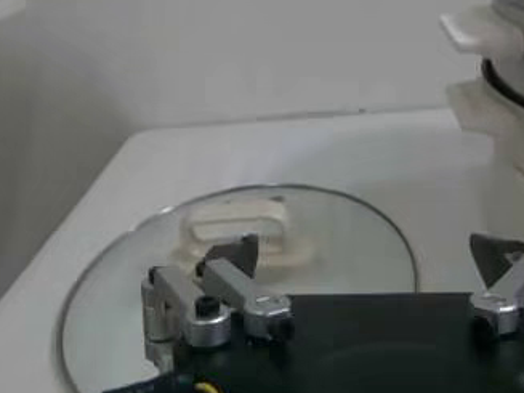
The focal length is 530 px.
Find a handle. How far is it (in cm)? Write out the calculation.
Pixel: (481, 34)
Endpoints: (446, 32), (521, 32)
Apparent span = 521 - 446 = 75 px
Actual span ≈ 5.2 cm
Distance from the camera = focal length * actual span / apparent span = 530 * 5.2 / 75 = 36.7 cm
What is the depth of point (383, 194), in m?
0.55
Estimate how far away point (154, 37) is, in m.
0.70
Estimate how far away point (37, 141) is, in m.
0.75
